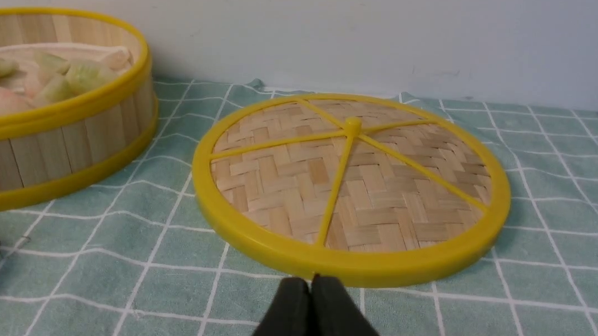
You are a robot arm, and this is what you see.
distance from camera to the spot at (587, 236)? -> Close to 377 millimeters.
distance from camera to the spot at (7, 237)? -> Close to 344 millimeters.
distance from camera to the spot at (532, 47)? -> Close to 533 millimeters.
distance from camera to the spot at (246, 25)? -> Close to 545 millimeters.
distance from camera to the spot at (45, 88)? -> Close to 444 millimeters.
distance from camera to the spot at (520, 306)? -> Close to 315 millimeters.
